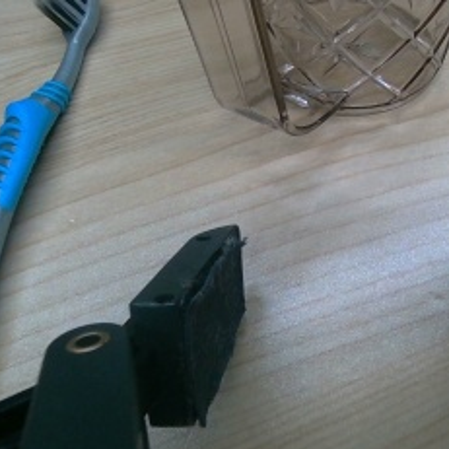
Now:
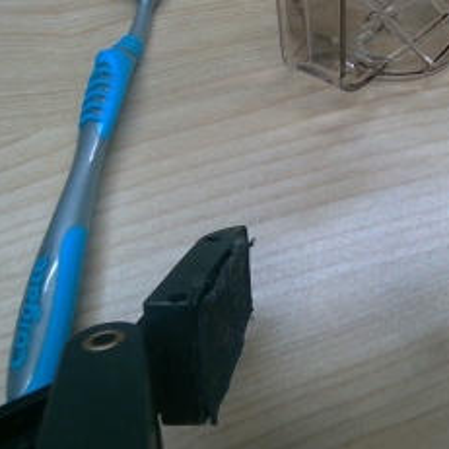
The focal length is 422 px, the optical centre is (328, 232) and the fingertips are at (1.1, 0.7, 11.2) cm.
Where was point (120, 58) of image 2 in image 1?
[36, 110]
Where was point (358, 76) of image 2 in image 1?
[313, 114]
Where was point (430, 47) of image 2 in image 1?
[395, 75]
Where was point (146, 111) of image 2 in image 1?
[69, 168]
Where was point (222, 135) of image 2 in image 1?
[155, 192]
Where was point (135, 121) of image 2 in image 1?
[55, 180]
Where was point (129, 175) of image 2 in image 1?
[42, 248]
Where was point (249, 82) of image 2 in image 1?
[191, 126]
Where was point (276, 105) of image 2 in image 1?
[220, 153]
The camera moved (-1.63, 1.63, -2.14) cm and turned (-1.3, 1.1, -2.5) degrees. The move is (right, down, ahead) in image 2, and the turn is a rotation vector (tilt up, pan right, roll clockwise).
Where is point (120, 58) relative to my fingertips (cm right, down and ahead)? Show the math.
Match in image 1: (36, 110)
Lens distortion: small
Corrected for the turn = (36, 110) rotated by (1.3, -1.1, 2.5) degrees = (28, 85)
Shift in x = 28 − 120 = -92 px
Pixels from centre = 28 − 328 = -300 px
Depth = (focal length × move right − pixels from centre × move ahead) / shift = (422 × (-1.63) − (-300) × (-2.14)) / (-92) = (-687.86 − 642) / (-92) = -1329.86 / (-92) = 14.5 cm
Right of the camera = (x − centre x) × depth / focal length = (120 − 328) × 14.5 / 422 = -7.1 cm
Down from the camera = (y − centre y) × depth / focal length = (58 − 232) × 14.5 / 422 = -6.0 cm
Offset = (right, down, depth) − fingertips = (-7.1, -6.0, 14.5) − (1.1, 0.7, 11.2) = (-8.2, -6.7, 3.3) cm
Between the fingers? no
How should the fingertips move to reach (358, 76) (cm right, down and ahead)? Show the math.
Match in image 1: (313, 114)
Lens distortion: small
Corrected for the turn = (313, 114) rotated by (1.3, -1.1, 2.5) degrees = (310, 103)
Shift in x = 310 − 358 = -48 px
Pixels from centre = 310 − 328 = -18 px
Depth = (focal length × move right − pixels from centre × move ahead) / shift = (422 × (-1.63) − (-18) × (-2.14)) / (-48) = (-687.86 − 38.52) / (-48) = -726.38 / (-48) = 15.1 cm
Right of the camera = (x − centre x) × depth / focal length = (358 − 328) × 15.1 / 422 = 1.1 cm
Down from the camera = (y − centre y) × depth / focal length = (76 − 232) × 15.1 / 422 = -5.6 cm
Offset = (right, down, depth) − fingertips = (1.1, -5.6, 15.1) − (1.1, 0.7, 11.2) = (0.0, -6.3, 3.9) cm
Between the fingers? no
